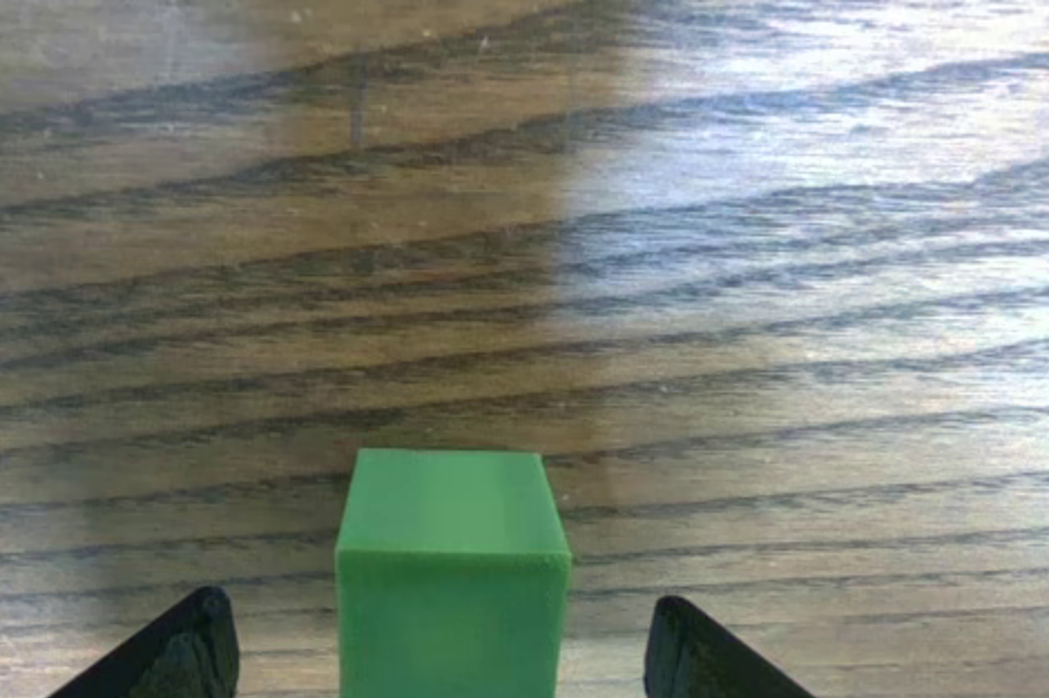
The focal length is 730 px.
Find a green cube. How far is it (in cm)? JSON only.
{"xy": [451, 549], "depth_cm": 8.1}
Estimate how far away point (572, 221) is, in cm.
9.2
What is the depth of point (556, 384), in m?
0.100
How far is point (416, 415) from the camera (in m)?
0.102
